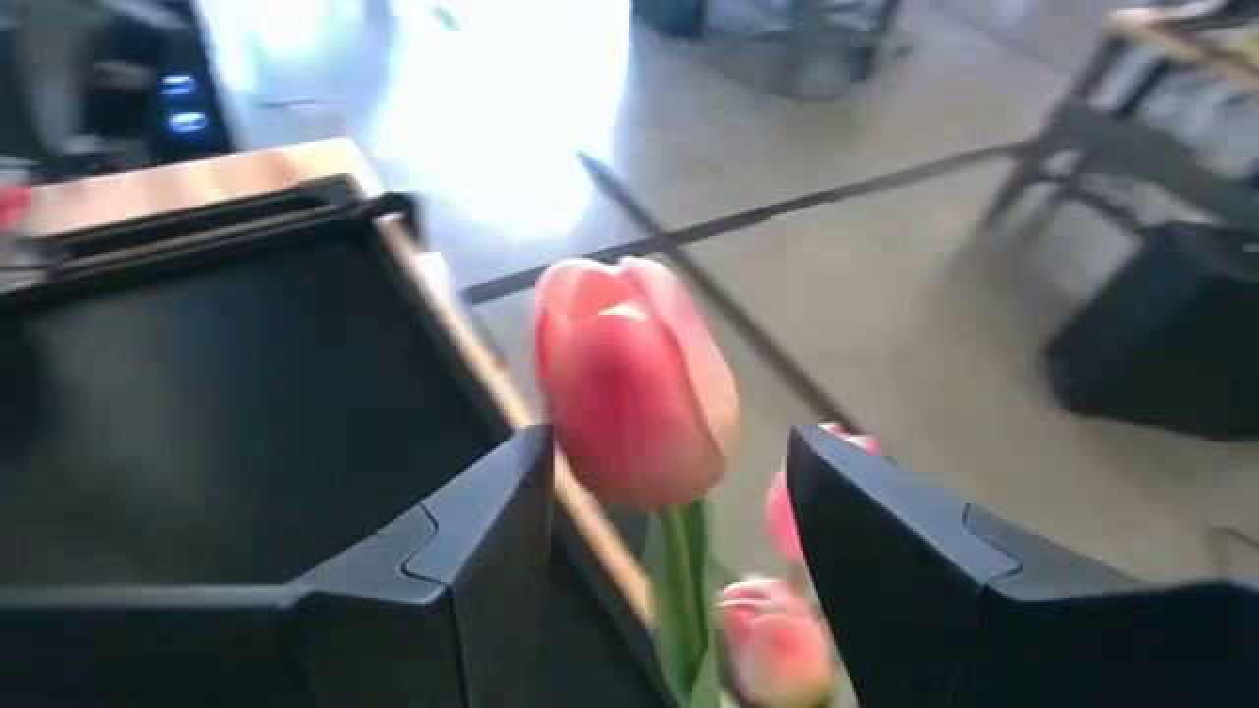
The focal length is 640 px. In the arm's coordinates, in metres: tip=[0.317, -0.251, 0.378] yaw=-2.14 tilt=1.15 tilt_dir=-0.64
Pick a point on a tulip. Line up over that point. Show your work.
Tulip: at (636, 382)
Going straight down, the gripper lands at: (687, 457)
Error right in the image ≈ -0.012 m
Error up in the image ≈ 0.003 m
Image right, in the arm's axes = (cos(yaw), sin(yaw)) = (cos(-2.14), sin(-2.14)) = (-0.539, -0.842)
Image up, in the arm's axes = (-sin(yaw), cos(yaw)) = (0.842, -0.539)
Move = error right × image right + error up × image up = -0.012 × (-0.539, -0.842) + 0.003 × (0.842, -0.539) = (0.009, 0.008) m
New position = tip + move = (0.317, -0.251) + (0.009, 0.008) = (0.326, -0.243) m
Length of the move = √(0.009² + 0.008²) = 0.012 m
Lined up to begin with (within 0.02 m)? 0.012 < 0.02, so yes
